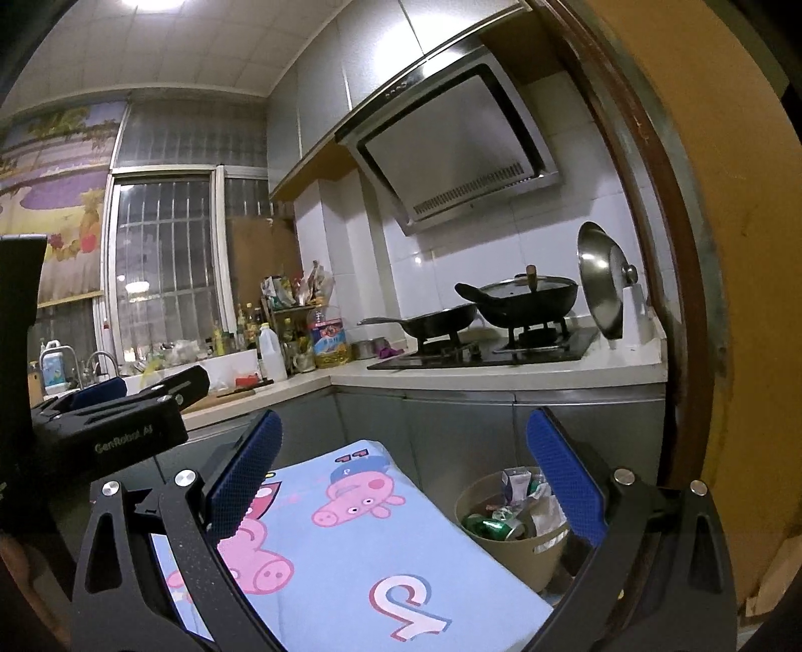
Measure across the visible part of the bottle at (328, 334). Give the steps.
Actual span ≈ 15.8 cm
Endpoints: (312, 339), (344, 331)
Span in the image = √((344 − 312)² + (339 − 331)²) = 33 px
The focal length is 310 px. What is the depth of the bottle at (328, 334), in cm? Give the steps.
Depth = focal length × actual span / span in the image = 310 × 15.8 / 33 = 148.4 cm
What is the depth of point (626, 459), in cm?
49.7
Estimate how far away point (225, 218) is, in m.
1.570
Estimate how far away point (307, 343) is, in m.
1.571
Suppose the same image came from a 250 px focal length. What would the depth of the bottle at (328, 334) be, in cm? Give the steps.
Depth = focal length × actual span / span in the image = 250 × 15.8 / 33 = 119.7 cm
